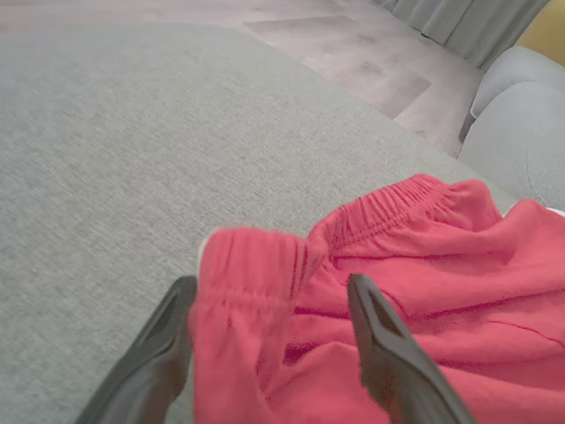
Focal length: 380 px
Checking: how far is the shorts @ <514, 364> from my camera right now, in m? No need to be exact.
0.15 m
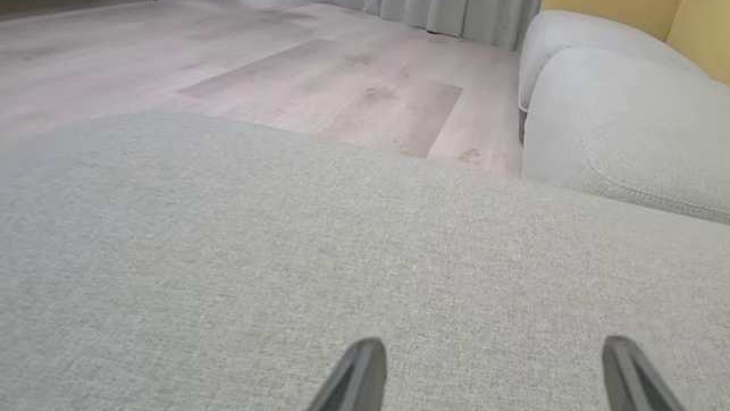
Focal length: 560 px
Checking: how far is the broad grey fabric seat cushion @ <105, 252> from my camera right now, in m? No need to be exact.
0.29 m
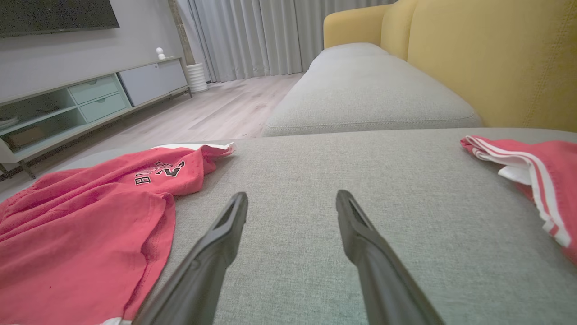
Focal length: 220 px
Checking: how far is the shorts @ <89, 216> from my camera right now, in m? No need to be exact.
0.22 m
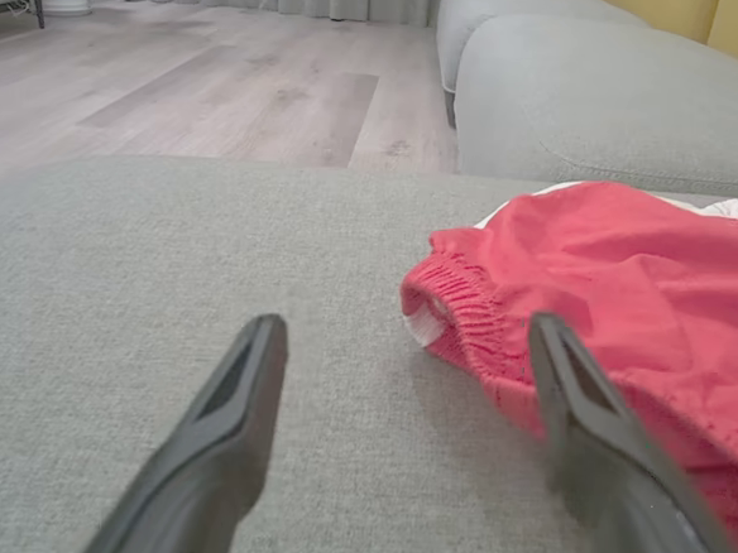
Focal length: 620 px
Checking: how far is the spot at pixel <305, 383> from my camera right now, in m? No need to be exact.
0.24 m
